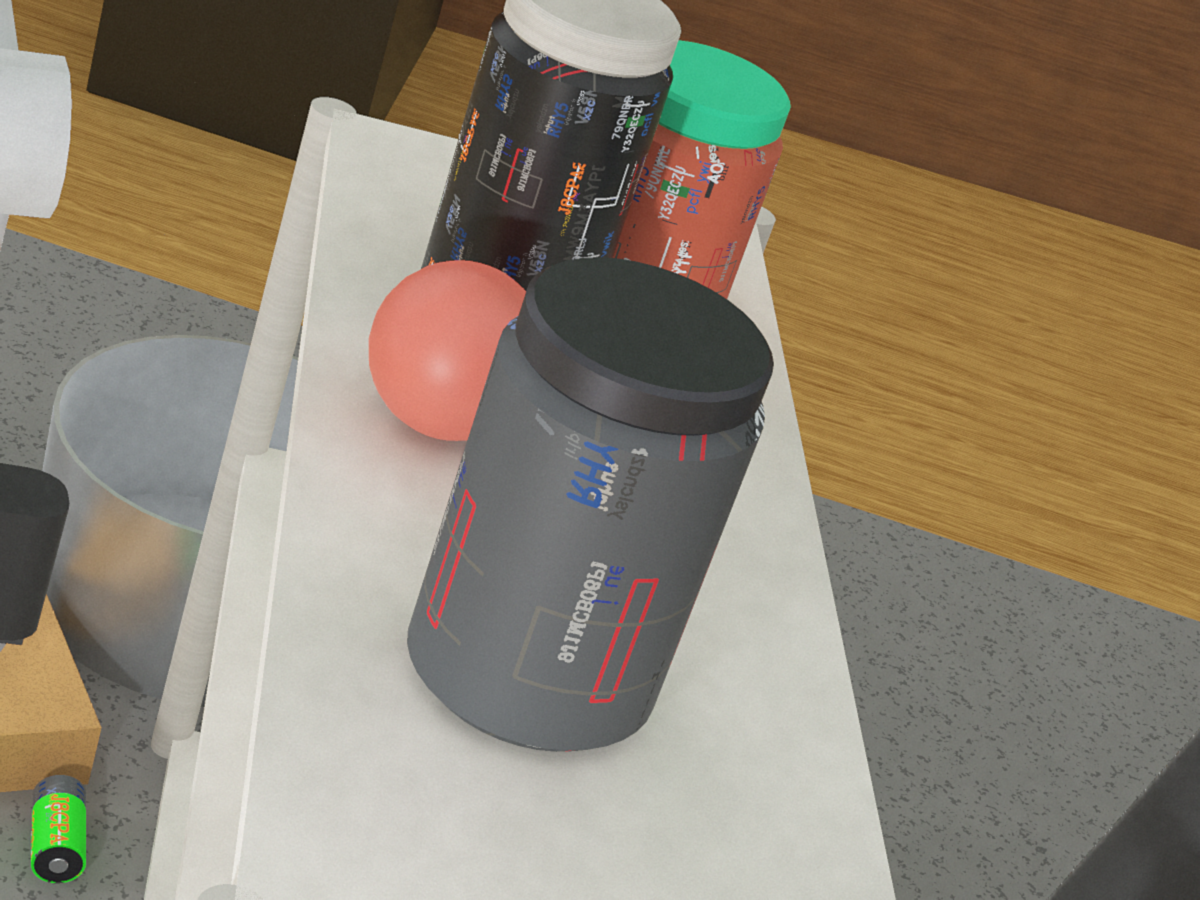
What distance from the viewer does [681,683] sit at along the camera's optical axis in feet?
2.580

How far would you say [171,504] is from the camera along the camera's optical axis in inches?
56.60

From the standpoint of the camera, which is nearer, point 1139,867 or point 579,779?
point 579,779

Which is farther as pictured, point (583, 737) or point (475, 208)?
point (475, 208)

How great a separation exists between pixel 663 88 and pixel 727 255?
114 millimetres

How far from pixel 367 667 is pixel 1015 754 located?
0.819 meters

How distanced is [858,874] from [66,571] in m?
0.666

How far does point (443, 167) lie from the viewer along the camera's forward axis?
105.2 cm

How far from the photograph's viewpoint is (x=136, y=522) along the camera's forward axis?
4.064ft

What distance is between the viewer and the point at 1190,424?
11.130ft

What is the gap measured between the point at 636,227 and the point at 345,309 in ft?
0.405

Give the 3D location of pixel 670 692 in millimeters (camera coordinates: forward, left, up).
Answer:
(780, -23, -79)

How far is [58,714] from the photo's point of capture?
120.0cm

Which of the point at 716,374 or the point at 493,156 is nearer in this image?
the point at 716,374

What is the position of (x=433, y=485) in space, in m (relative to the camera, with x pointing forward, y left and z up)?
(0.841, 0.059, -0.013)

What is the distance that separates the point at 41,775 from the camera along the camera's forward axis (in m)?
1.205

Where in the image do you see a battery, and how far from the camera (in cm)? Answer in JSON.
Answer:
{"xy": [58, 829], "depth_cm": 115.4}

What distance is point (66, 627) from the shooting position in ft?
4.256
